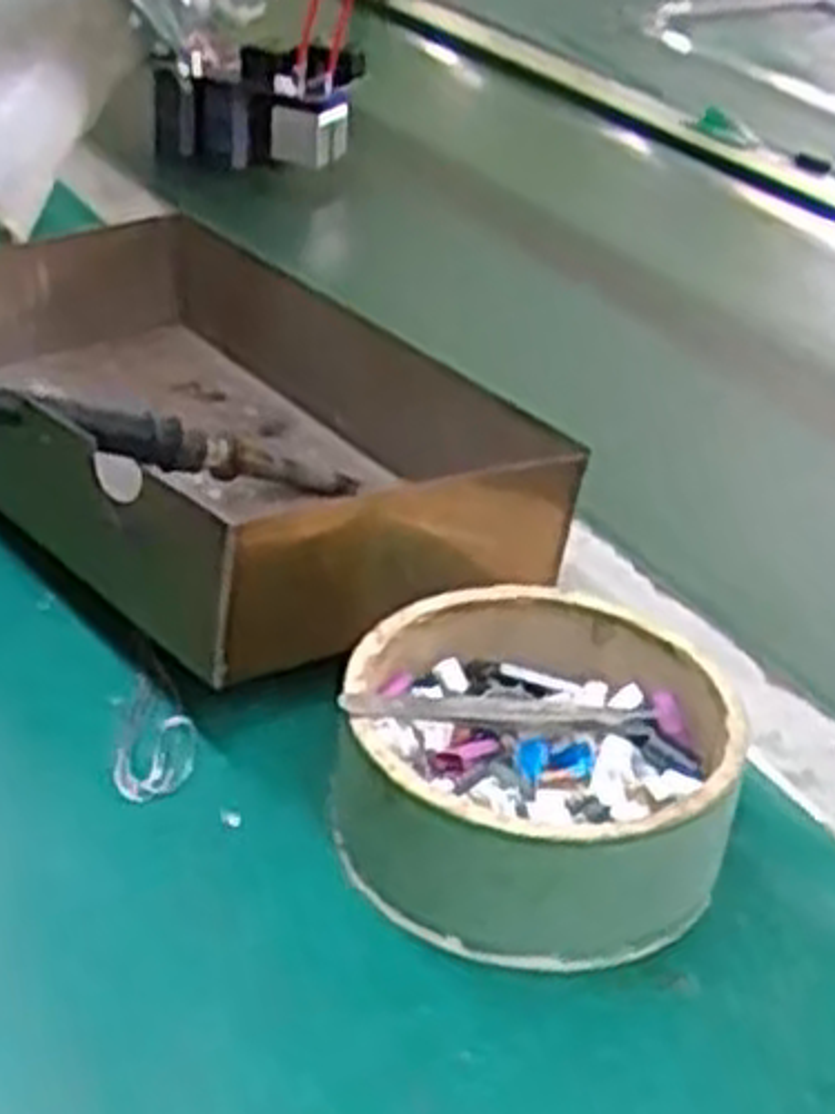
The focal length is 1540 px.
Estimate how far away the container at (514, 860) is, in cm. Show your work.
Endpoints: (331, 779), (742, 779)
Real span ≈ 12.6 cm
Span in the image = 742 − 331 = 411 px
Distance = focal length × real span / span in the image = 1540 × 12.6 / 411 = 47.2 cm
